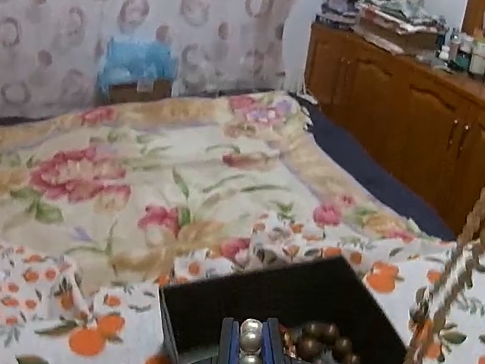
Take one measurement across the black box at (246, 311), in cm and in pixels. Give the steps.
Physical size ≈ 14.2 cm
Edge pixels: (161, 305), (389, 321)
Size in pixels = √((389 - 161)² + (321 - 305)²) = 229 px
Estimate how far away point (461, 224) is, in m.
1.378
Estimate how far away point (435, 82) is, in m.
1.361
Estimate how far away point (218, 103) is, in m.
1.326
